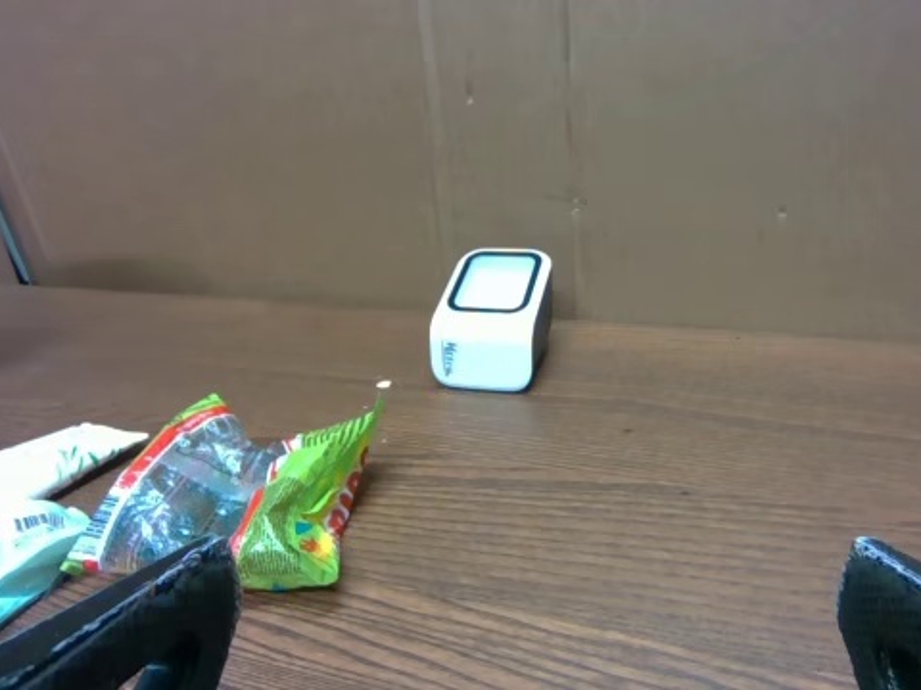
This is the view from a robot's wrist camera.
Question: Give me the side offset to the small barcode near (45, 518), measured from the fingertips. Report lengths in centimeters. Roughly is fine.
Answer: 28 left

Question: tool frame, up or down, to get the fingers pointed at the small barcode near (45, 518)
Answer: down

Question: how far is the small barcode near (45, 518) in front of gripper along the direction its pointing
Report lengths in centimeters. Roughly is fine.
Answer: 20

